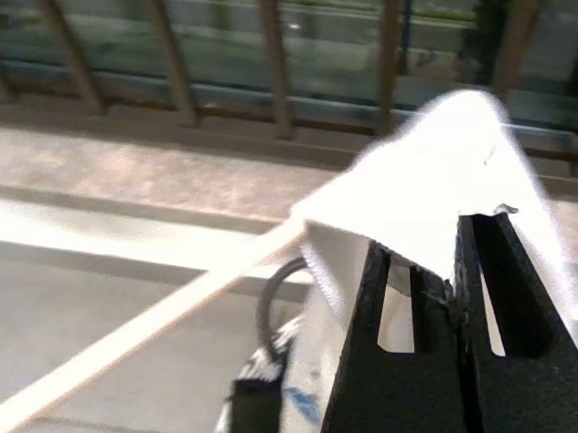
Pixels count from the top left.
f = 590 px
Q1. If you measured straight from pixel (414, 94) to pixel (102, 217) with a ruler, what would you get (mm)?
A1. 528 mm

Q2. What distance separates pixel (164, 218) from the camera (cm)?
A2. 83.9 cm

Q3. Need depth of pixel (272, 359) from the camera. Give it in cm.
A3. 61.4 cm

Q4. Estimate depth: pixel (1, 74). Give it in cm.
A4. 85.4 cm

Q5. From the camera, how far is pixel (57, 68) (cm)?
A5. 85.2 cm

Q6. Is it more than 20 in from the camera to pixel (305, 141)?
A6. Yes

